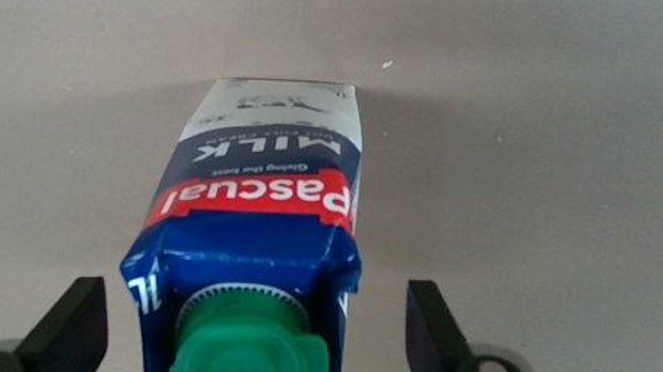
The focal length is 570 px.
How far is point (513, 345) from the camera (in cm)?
35.2
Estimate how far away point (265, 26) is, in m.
0.302
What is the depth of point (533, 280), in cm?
33.9
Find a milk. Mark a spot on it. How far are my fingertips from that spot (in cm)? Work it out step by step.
Where the fingertips would meet: pixel (255, 317), depth ~ 16.4 cm
Milk: pixel (256, 213), depth ~ 14.0 cm
Ahead = object depth - fingertip depth = 14.0 - 16.4 = -2.4 cm
Right of the fingertips ~ 0.2 cm
Down from the fingertips ~ -3.5 cm
Distance = sqrt(ahead**2 + right**2 + down**2) = sqrt((-2.4)**2 + 0.2**2 + (-3.5)**2) = 4.2 cm
